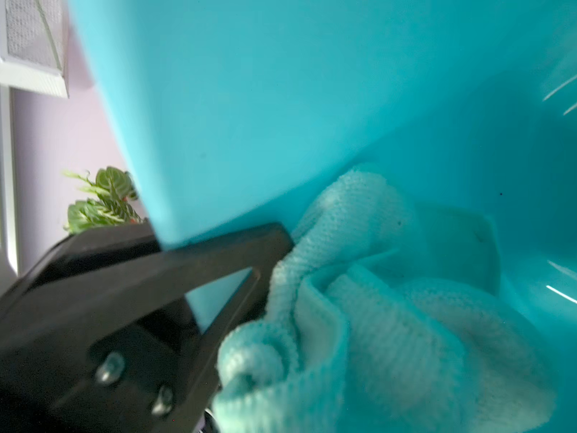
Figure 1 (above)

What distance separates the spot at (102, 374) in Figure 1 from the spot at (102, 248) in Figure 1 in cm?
The distance is about 3.4 centimeters.
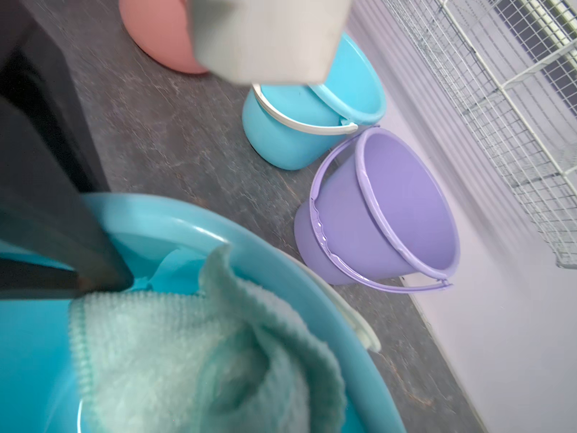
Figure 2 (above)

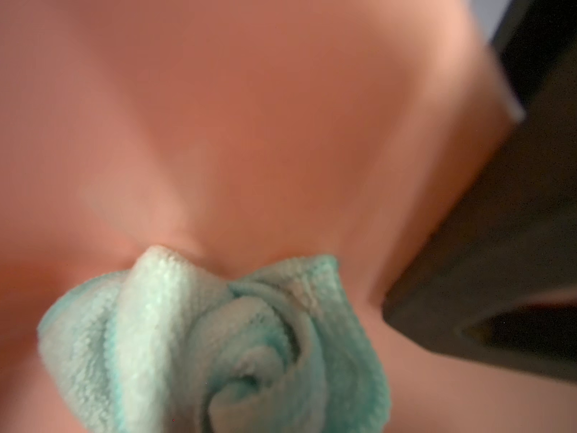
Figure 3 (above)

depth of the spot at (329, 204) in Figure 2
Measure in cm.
I'd say 34.6 centimeters.
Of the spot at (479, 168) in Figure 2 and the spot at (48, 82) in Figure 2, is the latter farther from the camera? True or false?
false
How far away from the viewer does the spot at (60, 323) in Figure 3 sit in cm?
It's 7.0 centimeters away.
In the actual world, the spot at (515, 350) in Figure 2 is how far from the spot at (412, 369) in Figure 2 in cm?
Somewhere around 23.2 centimeters.
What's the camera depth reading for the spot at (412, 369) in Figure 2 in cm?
Its depth is about 46.4 centimeters.
